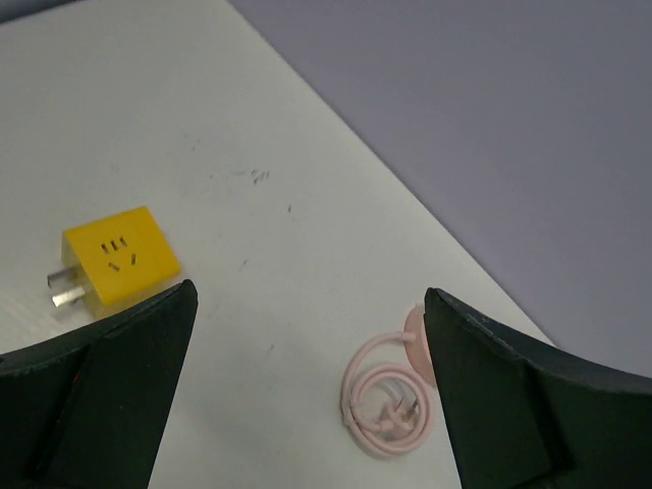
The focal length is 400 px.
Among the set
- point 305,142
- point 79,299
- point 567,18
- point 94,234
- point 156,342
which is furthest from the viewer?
point 305,142

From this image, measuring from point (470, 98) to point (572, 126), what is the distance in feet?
0.35

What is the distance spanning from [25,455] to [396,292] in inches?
17.28

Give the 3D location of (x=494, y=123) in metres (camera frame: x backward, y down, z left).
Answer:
(-0.448, -0.139, -0.192)

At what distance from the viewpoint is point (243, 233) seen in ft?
1.31

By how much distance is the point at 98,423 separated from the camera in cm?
8.7

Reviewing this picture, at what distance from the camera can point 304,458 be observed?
352mm

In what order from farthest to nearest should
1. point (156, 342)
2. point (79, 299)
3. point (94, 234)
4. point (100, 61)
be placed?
point (100, 61) → point (79, 299) → point (94, 234) → point (156, 342)

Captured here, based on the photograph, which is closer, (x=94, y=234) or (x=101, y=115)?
(x=94, y=234)

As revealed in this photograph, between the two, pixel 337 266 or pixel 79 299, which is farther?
pixel 337 266

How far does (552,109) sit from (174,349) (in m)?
0.44

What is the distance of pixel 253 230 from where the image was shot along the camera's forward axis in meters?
0.41

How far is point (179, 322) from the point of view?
0.13 meters

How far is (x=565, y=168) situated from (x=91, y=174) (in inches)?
18.95

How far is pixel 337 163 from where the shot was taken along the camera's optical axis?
507 millimetres

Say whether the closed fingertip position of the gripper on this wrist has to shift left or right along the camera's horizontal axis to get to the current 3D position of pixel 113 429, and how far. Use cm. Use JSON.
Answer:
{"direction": "left", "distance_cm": 4.4}

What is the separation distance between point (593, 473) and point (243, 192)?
0.39m

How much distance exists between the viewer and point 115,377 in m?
0.09

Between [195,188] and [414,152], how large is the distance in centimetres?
28.7

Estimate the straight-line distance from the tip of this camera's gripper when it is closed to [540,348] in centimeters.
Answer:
8.1

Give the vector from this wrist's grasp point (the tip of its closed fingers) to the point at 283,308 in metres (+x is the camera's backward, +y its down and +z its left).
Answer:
(-0.245, 0.043, 0.034)

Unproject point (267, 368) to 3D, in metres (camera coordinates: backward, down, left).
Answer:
(-0.364, 0.111, 0.052)

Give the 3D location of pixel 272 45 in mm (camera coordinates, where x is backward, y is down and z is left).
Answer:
(-522, -266, 68)

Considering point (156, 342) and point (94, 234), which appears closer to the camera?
point (156, 342)

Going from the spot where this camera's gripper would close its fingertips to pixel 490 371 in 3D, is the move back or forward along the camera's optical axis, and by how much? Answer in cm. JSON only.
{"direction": "back", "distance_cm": 5.8}

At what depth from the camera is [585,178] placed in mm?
438

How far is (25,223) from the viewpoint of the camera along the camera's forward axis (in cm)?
30.2
